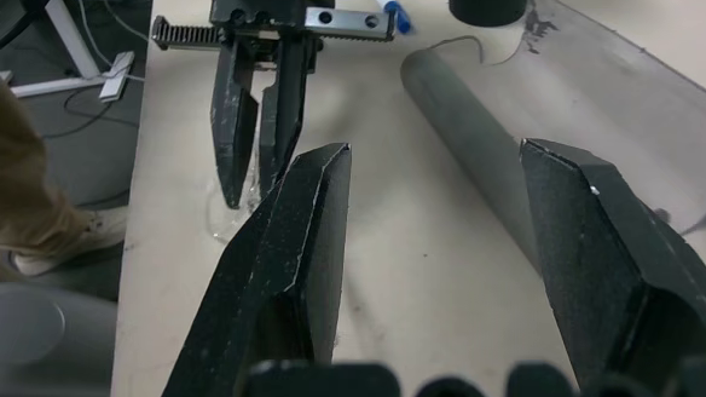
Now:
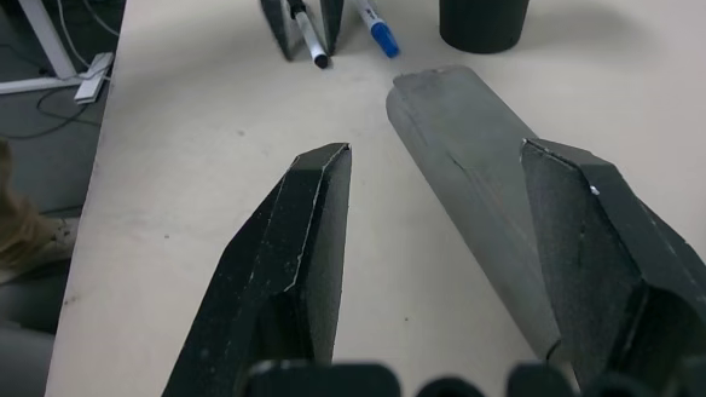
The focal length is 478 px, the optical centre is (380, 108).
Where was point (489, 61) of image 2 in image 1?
[497, 32]
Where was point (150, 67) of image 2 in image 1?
[180, 52]
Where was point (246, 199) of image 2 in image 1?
hidden
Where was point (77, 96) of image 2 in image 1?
[102, 94]
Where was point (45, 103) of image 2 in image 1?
[71, 102]
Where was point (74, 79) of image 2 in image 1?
[98, 78]
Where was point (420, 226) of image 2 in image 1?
[435, 180]
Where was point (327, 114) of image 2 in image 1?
[346, 86]
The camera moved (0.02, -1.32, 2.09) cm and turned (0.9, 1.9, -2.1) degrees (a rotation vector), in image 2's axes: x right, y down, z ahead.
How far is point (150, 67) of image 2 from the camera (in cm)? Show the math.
Same point in image 1: (180, 52)
Lens distortion: small
Corrected for the turn = (180, 52) rotated by (-0.9, -1.9, 2.1) degrees = (164, 51)
Shift in y = 51 - 67 = -16 px
Pixels from centre = 51 - 108 = -57 px
Depth = (focal length · move down - pixels from centre · move ahead) / shift = (478 · (-1.32) - (-57) · 2.09) / (-16) = (-630.96 - (-119.13)) / (-16) = -511.83 / (-16) = 32.0 cm
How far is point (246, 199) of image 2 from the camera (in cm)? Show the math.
Same point in image 1: hidden, so can't triangulate
Depth by eye ≈ 23.1 cm
